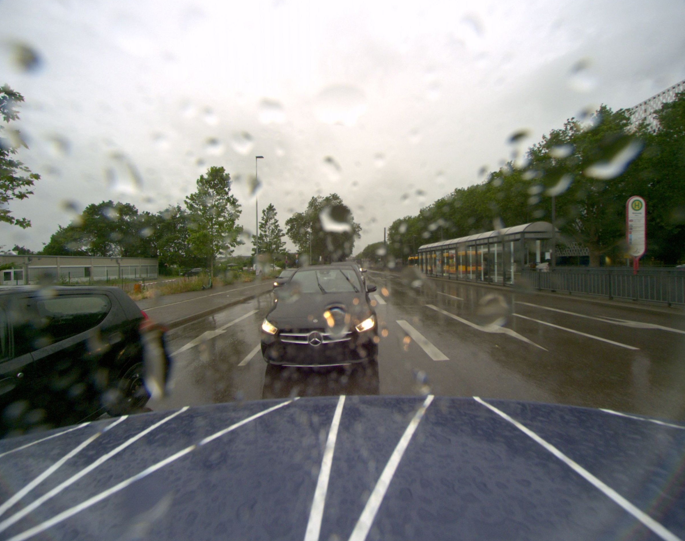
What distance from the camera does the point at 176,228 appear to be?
56109mm

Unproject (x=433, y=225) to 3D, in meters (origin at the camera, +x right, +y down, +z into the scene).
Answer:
(22.52, -11.17, 64.90)

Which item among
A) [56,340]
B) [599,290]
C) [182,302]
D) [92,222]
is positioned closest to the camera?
[56,340]

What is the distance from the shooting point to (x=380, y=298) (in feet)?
39.0

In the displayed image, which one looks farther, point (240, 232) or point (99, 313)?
point (240, 232)

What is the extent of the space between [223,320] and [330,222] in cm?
4819

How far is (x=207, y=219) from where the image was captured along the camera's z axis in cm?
1915

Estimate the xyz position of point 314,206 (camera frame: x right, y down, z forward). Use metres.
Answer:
(-6.57, -14.94, 60.67)

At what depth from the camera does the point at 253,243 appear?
3023 centimetres

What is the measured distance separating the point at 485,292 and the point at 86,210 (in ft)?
249

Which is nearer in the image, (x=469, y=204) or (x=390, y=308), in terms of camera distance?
(x=390, y=308)

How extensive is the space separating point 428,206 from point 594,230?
3716cm

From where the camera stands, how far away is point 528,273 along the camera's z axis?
12.0 m

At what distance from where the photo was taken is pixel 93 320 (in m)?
2.65

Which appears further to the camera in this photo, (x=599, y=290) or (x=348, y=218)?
(x=348, y=218)

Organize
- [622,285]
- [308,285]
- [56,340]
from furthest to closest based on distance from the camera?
[622,285], [308,285], [56,340]

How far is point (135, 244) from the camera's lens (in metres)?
55.6

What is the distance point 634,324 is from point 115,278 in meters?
53.8

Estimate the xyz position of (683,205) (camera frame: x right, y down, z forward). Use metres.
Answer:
(35.23, -6.69, 26.79)

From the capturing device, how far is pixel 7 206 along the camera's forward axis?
25.1 ft

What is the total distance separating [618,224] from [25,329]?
43533 millimetres

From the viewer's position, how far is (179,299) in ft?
39.9

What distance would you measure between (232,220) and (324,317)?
1844 cm
